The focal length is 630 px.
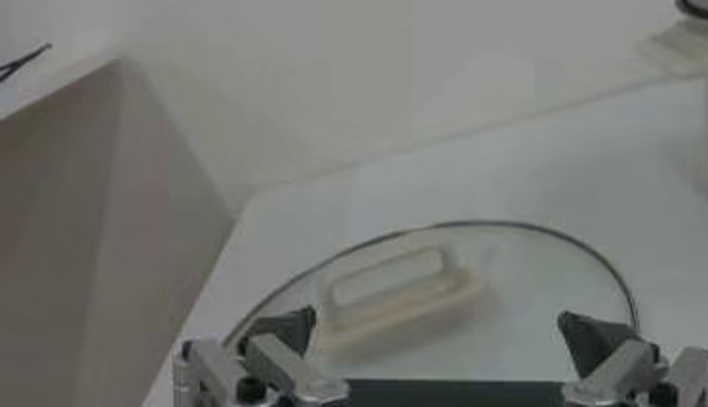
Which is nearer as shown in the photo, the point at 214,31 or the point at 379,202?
the point at 379,202

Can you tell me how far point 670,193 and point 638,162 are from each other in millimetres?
63

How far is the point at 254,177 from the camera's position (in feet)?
2.440

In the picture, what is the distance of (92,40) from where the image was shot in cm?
68.8

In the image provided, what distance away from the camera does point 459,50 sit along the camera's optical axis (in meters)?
0.660

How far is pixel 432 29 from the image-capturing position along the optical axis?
65.4 centimetres

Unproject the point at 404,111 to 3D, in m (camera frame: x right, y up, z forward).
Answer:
(0.057, 0.103, 0.695)

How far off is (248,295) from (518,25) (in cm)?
38.8

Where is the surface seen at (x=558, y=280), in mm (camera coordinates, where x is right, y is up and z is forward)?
(138, -52, 414)

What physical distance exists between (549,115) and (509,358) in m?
0.374

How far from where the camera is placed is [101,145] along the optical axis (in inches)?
29.13

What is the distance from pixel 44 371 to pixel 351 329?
66.0cm

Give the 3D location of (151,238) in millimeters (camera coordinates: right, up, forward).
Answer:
(-242, -41, 787)

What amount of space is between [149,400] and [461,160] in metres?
0.360

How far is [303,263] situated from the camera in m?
0.551

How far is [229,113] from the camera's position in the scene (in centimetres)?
71.3

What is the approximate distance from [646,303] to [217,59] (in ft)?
1.651

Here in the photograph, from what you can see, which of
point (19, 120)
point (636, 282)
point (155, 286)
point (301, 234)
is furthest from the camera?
point (155, 286)

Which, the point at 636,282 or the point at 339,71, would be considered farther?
the point at 339,71

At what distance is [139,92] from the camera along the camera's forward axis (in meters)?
0.710

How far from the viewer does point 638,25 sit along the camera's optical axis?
633 mm

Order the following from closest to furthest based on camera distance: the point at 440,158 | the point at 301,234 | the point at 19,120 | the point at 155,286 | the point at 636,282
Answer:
the point at 636,282 < the point at 301,234 < the point at 440,158 < the point at 19,120 < the point at 155,286
